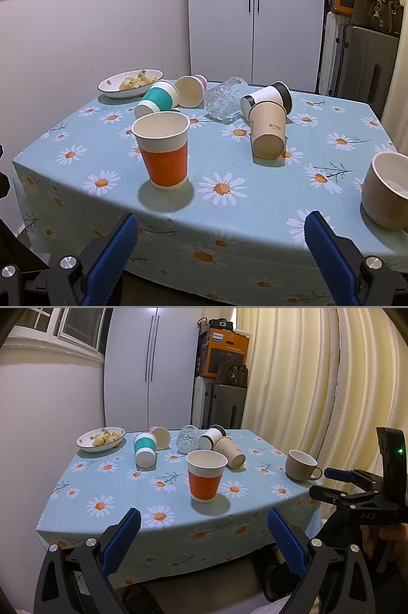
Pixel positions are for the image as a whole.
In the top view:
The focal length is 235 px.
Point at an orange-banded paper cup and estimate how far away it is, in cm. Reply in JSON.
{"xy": [164, 153], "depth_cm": 27.6}
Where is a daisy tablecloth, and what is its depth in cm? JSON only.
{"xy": [261, 206], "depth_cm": 29.5}
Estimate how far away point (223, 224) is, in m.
0.272
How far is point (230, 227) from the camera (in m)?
0.268
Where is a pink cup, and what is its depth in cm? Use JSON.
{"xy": [190, 90], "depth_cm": 52.5}
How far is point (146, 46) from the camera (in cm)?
125.6
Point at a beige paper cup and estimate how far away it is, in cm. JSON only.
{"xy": [268, 133], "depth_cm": 34.6}
